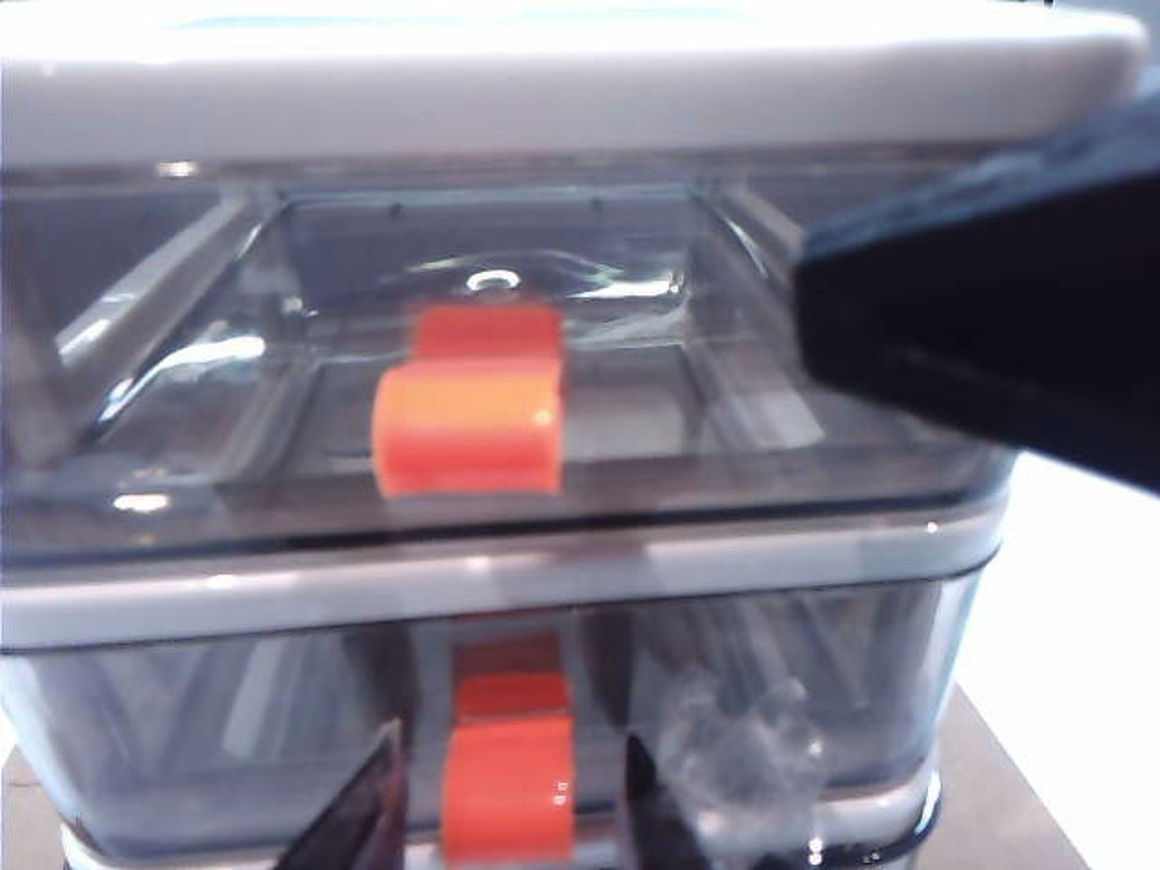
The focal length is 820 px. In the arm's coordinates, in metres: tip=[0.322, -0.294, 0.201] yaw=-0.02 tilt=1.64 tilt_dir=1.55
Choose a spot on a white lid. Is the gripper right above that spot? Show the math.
White lid: at (111, 82)
Spot straight below the gripper: (514, 766)
Offset right in the image ≈ -0.032 m
Offset up in the image ≈ 0.009 m
Image right, in the arm's axes = (cos(yaw), sin(yaw)) = (cos(-0.02), sin(-0.02)) = (1.000, -0.020)
Image up, in the arm's axes = (-sin(yaw), cos(yaw)) = (0.020, 1.000)
Move = offset right × image right + offset up × image up = -0.032 × (1.000, -0.020) + 0.009 × (0.020, 1.000) = (-0.032, 0.010) m
Target = tip + move = (0.322, -0.294) + (-0.032, 0.010) = (0.290, -0.284) m
Distance to move = √((-0.032)² + 0.010²) = 0.034 m
Lined up (within 0.02 m)? 0.034 ≥ 0.02, so no
